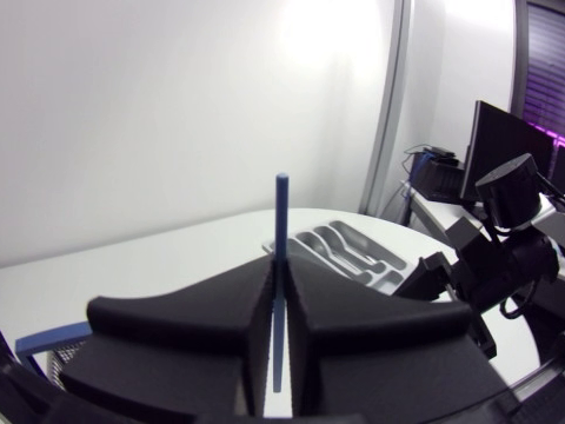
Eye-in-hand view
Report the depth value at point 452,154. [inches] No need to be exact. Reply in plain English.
Close to 46 in.
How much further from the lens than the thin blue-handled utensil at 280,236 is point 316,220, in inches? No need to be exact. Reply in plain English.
Roughly 31 in farther from the camera.
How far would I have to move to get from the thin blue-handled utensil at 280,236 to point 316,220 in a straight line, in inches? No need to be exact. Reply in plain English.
Straight line: 31 in.
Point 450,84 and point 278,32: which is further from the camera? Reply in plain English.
The farther one is point 450,84.
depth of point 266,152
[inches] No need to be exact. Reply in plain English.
It's about 33 in away.
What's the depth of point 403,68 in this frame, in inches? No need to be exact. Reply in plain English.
Around 29 in.
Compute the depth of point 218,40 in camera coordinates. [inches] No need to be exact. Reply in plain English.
Around 23 in.
